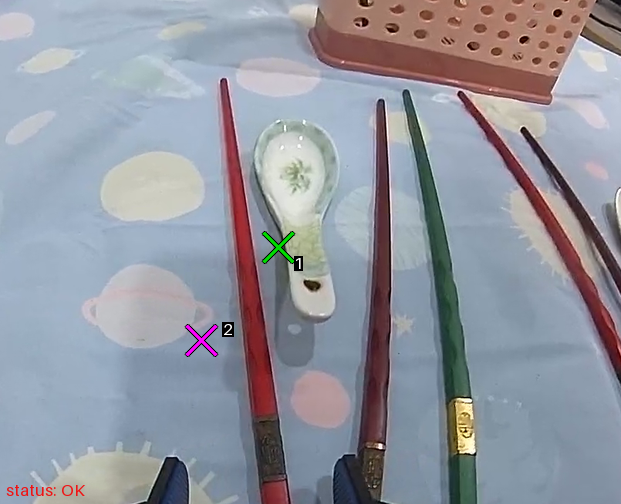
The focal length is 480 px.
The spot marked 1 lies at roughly 18.5cm from the camera.
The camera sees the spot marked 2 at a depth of 15.3cm.
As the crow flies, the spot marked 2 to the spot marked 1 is 5.0cm.
